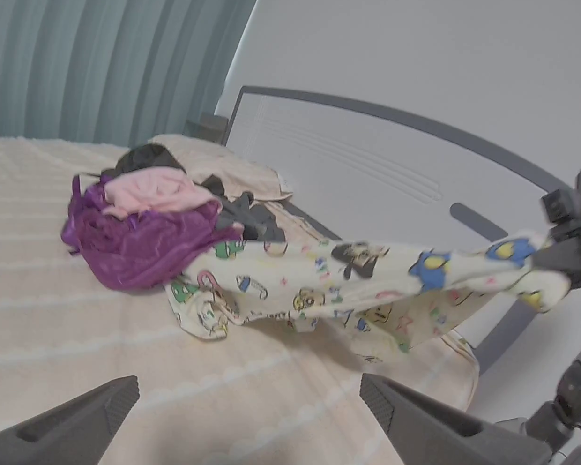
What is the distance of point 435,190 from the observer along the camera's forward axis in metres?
0.594

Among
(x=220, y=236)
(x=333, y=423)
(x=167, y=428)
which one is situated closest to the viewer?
(x=167, y=428)

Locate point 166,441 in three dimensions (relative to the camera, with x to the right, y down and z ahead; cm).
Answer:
(-9.7, 17.3, 13.9)

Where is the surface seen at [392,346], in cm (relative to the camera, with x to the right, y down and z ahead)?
(12.6, 13.1, 26.5)

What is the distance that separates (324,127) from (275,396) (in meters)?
0.845

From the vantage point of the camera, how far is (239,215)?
0.516m

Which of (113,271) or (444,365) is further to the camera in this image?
(444,365)

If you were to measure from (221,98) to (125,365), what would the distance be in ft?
5.398

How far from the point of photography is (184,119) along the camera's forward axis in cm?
145.6

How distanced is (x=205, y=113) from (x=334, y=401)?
5.574 feet

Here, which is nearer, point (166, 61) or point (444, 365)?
point (444, 365)

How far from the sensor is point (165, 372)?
19.8cm

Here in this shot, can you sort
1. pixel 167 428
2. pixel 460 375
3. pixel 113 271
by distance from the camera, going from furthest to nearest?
pixel 460 375
pixel 113 271
pixel 167 428

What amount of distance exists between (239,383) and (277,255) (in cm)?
14.9

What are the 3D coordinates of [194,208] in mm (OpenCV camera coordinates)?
(-147, -40, 358)

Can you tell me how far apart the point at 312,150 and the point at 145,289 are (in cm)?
76.1

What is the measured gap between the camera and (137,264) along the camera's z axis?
0.259 meters

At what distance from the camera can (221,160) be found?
2.632ft

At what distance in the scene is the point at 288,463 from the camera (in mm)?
166

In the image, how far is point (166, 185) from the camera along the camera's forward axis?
0.441 m

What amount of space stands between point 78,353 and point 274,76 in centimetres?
127.5

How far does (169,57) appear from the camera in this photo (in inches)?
45.32

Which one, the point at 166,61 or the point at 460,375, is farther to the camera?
the point at 166,61
